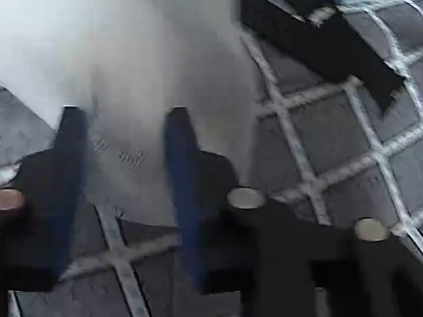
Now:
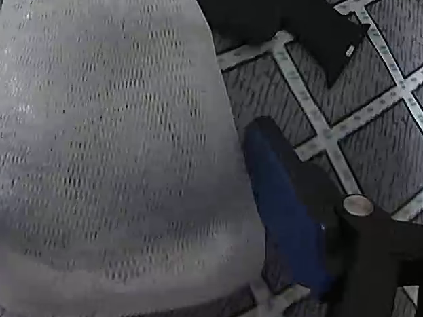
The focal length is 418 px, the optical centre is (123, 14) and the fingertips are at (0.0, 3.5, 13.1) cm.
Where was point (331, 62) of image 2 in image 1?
[383, 102]
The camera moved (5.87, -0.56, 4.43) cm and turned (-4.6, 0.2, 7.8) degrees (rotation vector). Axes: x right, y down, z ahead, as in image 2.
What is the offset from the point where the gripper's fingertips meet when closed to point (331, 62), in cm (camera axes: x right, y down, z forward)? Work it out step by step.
Same point in image 1: (383, 102)
Lens distortion: too large to triangulate
Depth ≈ 13.3 cm
Right of the camera ≈ 7.3 cm
Down from the camera ≈ 1.7 cm
Offset = (right, down, depth) - fingertips = (7.3, 1.7, 13.3) - (0.0, 3.5, 13.1) = (7.3, -1.8, 0.2) cm
Between the fingers? no
